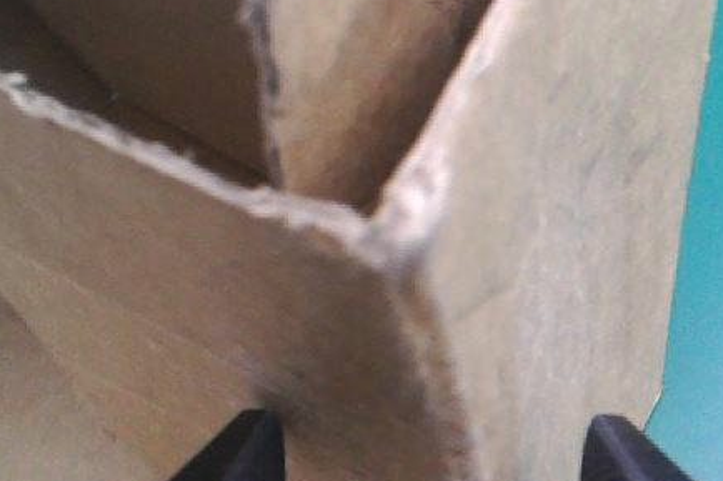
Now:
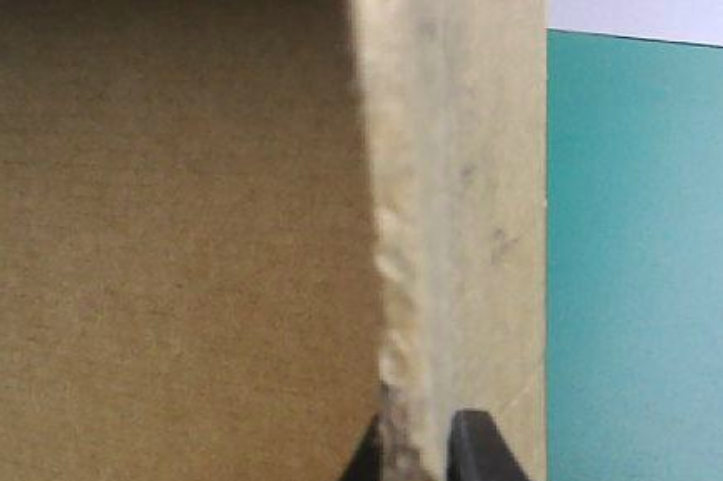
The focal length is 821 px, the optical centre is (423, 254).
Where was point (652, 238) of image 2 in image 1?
out of view
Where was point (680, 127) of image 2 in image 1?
out of view
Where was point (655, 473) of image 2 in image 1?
out of view
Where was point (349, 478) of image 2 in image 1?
on the gripper
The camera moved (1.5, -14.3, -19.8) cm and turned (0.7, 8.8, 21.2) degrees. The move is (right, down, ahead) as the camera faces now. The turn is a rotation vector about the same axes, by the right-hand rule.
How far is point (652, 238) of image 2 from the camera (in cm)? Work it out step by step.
In image 1: out of view, so can't triangulate
Estimated depth ~ 52.0 cm
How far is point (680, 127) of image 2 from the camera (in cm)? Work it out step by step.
In image 1: out of view, so can't triangulate
Estimated depth ~ 55.9 cm
